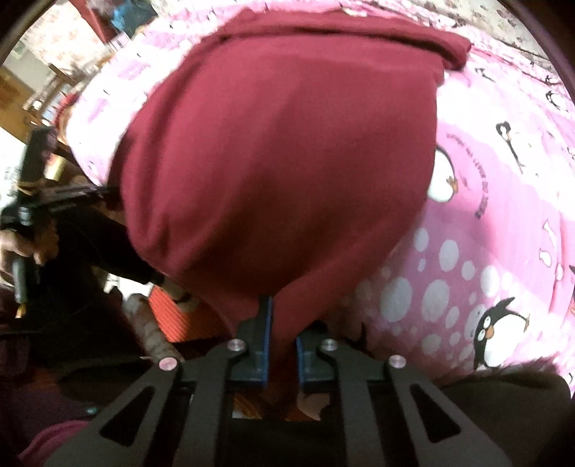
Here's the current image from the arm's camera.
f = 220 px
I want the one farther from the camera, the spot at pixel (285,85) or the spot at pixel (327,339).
The spot at pixel (285,85) sits farther back.

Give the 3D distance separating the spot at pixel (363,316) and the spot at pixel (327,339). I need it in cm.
It's about 4.5 cm.

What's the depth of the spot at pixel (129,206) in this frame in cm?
Roughly 16.6 cm.

